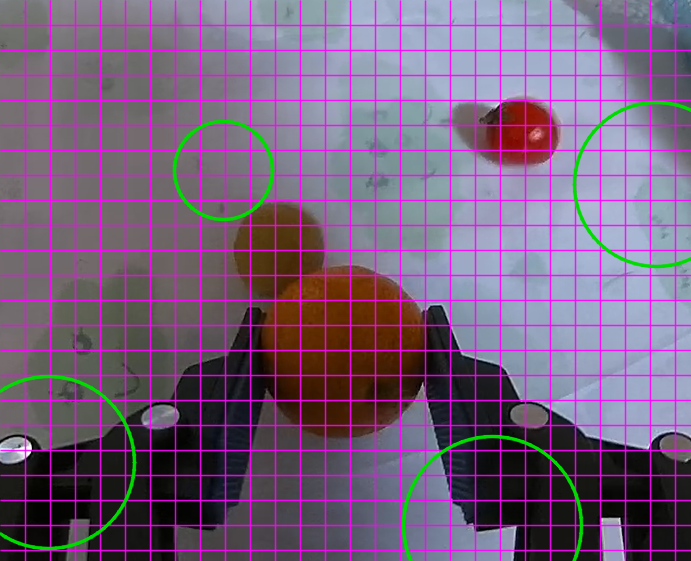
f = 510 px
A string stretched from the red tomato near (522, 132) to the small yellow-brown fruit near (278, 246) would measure 3.8 inches.
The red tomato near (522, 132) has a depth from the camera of 6.6 inches.
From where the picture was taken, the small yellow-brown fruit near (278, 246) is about 5.4 inches away.
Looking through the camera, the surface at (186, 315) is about 5.8 inches away.
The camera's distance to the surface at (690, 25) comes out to 7.3 inches.
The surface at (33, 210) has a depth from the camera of 6.1 inches.
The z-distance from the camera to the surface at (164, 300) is 5.8 inches.
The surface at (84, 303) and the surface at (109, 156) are 2.3 inches apart.
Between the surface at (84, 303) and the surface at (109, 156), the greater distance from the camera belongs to the surface at (109, 156).
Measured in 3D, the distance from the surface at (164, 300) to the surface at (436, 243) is 3.5 inches.
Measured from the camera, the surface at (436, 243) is 6.5 inches away.
